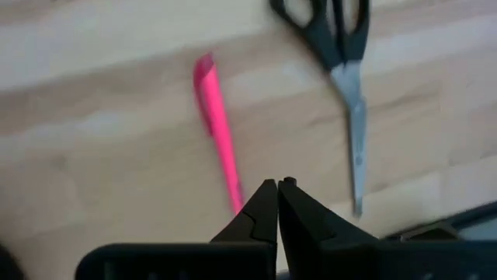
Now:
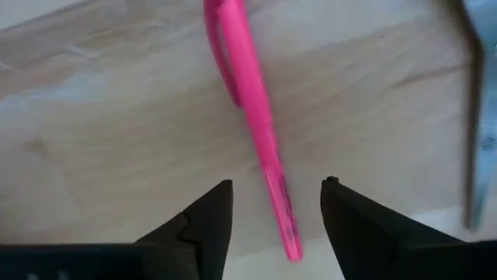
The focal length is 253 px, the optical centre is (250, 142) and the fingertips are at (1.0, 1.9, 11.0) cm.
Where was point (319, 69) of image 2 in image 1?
[260, 114]
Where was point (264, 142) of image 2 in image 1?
[227, 160]
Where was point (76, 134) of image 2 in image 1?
[90, 153]
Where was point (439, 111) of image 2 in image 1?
[330, 141]
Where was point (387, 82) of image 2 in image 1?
[300, 123]
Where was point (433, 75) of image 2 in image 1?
[326, 120]
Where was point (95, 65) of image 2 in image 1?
[108, 107]
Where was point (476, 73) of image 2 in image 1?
[348, 120]
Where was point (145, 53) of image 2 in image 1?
[146, 100]
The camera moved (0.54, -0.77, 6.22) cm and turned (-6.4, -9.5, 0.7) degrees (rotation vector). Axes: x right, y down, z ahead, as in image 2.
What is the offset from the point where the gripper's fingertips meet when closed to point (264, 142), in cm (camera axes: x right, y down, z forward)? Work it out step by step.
Same point in image 1: (227, 160)
Lens distortion: small, but the shift is too small to rely on once the turn is undone
Depth by eye ≈ 11.7 cm
Right of the camera = (x − centre x) × depth / focal length = (264 − 250) × 11.7 / 253 = 0.6 cm
Down from the camera = (y − centre y) × depth / focal length = (142 − 142) × 11.7 / 253 = 0.0 cm
From the fingertips = (right, down, depth) − fingertips = (0.6, 0.0, 11.7) − (1.0, 1.9, 11.0) = (-0.4, -1.9, 0.7) cm
Is that point where the fingertips would close? maybe
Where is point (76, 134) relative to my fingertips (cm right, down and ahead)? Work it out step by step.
Same point in image 1: (90, 153)
Lens distortion: small
Without the rotation = (90, 153) rotated by (6.4, 9.5, -0.7) degrees = (143, 126)
Shift in x = 143 − 76 = 67 px
Pixels from centre = 143 − 250 = -107 px
Depth = (focal length × move right − pixels from centre × move ahead) / shift = (253 × 0.54 − (-107) × 6.22) / 67 = (136.62 − (-665.54)) / 67 = 802.16 / 67 = 12.0 cm
Right of the camera = (x − centre x) × depth / focal length = (76 − 250) × 12.0 / 253 = -8.3 cm
Down from the camera = (y − centre y) × depth / focal length = (134 − 142) × 12.0 / 253 = -0.4 cm
From the fingertips = (right, down, depth) − fingertips = (-8.3, -0.4, 12.0) − (1.0, 1.9, 11.0) = (-9.3, -2.3, 1.0) cm
Is that point where the fingertips would close? no
